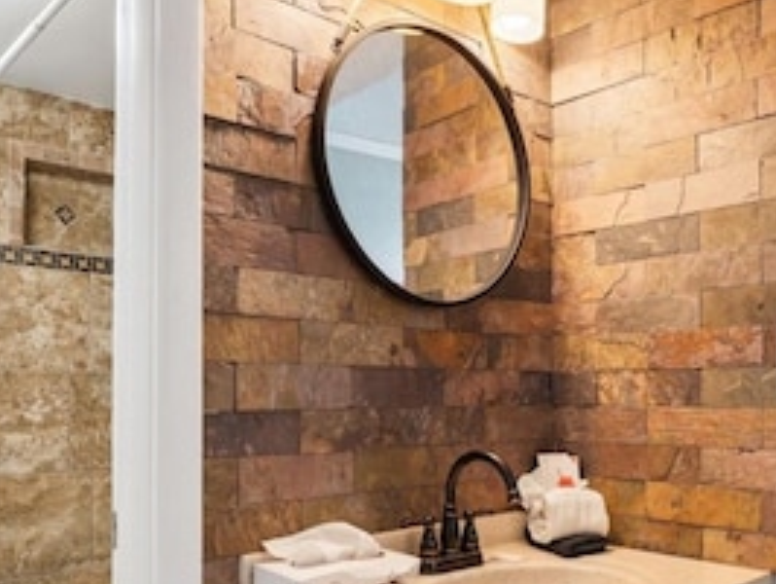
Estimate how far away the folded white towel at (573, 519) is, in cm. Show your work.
Opposite edges: (526, 516), (609, 517)
Real span ≈ 17.3 cm
Span in the image = √((609 − 526)² + (517 − 516)²) = 83 px
Focal length ≈ 780 px
Distance from the camera = focal length × real span ÷ span in the image = 780 × 17.3 ÷ 83 = 162.6 cm
